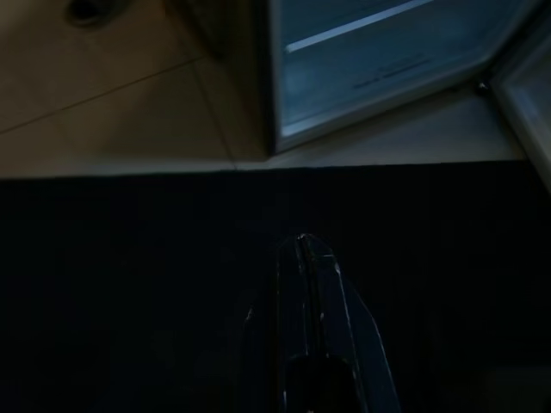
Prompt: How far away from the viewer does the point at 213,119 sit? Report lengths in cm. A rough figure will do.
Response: Roughly 79 centimeters

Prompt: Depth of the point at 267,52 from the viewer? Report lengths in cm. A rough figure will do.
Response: Roughly 44 centimeters

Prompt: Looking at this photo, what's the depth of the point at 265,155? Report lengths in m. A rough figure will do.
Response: Roughly 0.74 meters

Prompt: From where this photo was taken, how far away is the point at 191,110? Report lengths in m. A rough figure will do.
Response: Roughly 0.80 meters

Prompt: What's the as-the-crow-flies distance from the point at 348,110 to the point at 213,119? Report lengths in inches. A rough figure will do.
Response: Roughly 12 inches

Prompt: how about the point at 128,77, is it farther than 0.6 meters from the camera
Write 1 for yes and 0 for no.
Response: 1

